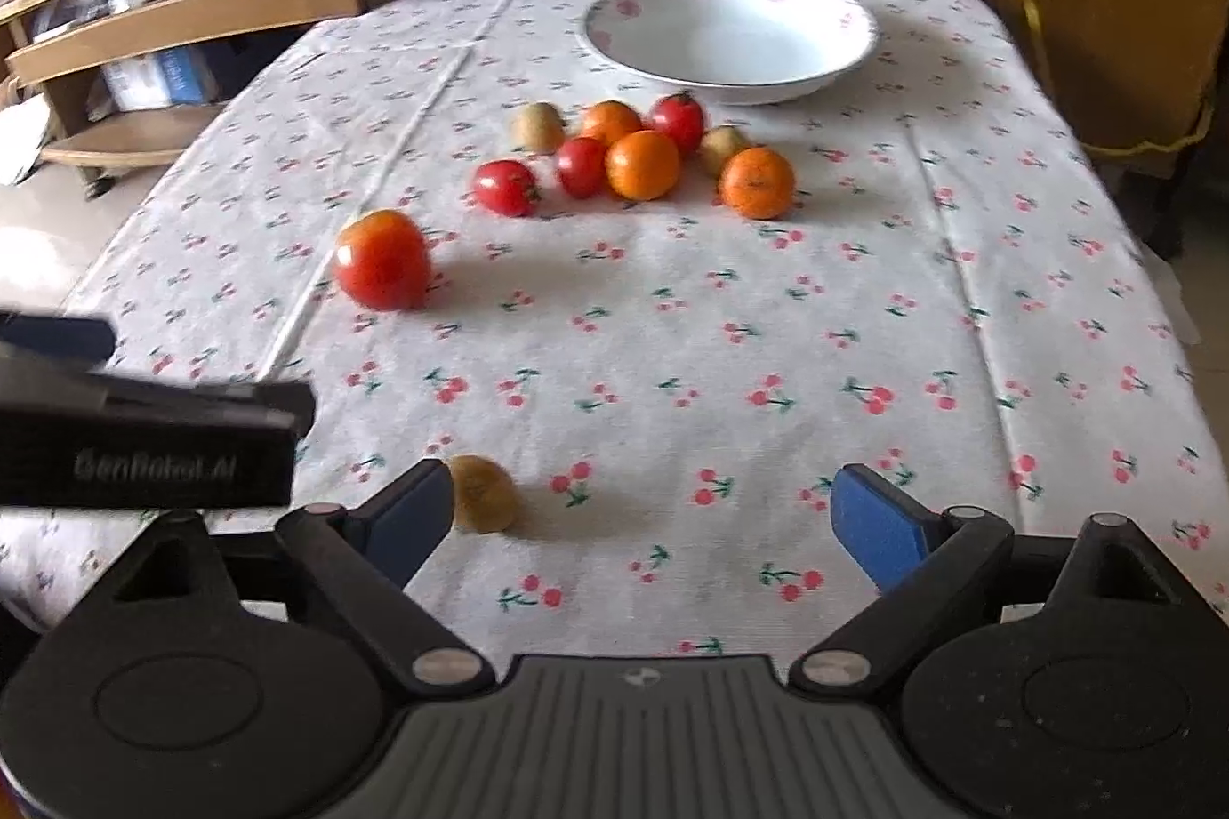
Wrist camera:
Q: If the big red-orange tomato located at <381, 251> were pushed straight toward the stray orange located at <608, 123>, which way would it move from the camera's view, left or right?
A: right
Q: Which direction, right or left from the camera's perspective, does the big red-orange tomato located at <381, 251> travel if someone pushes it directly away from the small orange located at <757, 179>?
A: left
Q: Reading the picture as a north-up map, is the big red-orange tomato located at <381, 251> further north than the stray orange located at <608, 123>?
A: no
